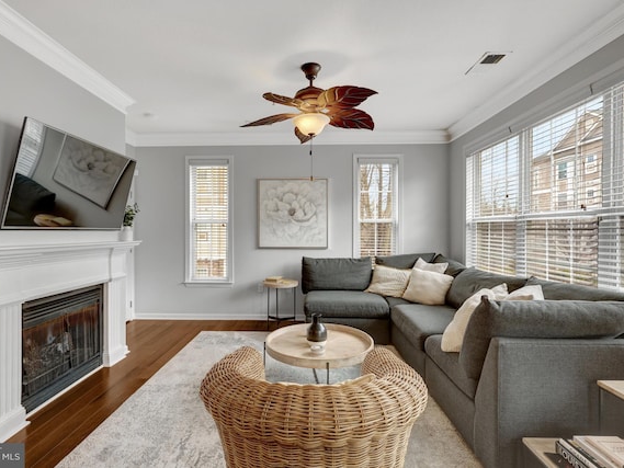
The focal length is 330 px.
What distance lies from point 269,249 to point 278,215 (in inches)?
19.3

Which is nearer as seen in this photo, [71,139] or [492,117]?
[71,139]

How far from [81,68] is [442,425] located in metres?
3.81

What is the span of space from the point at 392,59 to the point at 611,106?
4.88ft

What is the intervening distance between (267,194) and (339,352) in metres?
2.79

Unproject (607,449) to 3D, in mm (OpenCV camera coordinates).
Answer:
(1161, 852, 1335)

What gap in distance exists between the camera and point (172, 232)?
4.54 metres

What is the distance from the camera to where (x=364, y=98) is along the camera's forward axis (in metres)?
2.24

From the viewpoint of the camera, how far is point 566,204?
102 inches

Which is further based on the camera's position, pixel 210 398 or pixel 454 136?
pixel 454 136

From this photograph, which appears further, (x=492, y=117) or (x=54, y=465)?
(x=492, y=117)

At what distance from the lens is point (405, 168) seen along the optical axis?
181 inches

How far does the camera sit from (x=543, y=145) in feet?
9.35

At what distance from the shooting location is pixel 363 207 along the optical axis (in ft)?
15.1

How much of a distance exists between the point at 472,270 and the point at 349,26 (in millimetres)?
2599

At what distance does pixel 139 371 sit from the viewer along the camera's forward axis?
2927mm

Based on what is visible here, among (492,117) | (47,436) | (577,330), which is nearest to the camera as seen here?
(577,330)

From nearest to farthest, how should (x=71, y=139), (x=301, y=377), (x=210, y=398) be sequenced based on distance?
(x=210, y=398), (x=71, y=139), (x=301, y=377)

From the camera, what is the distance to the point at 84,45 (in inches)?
92.4

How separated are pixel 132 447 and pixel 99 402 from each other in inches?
29.2

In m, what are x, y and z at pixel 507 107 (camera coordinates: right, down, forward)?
(1.93, -1.25, 3.32)

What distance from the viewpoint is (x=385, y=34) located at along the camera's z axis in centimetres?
228

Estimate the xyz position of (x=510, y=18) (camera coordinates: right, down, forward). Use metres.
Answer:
(1.27, -1.38, 2.14)
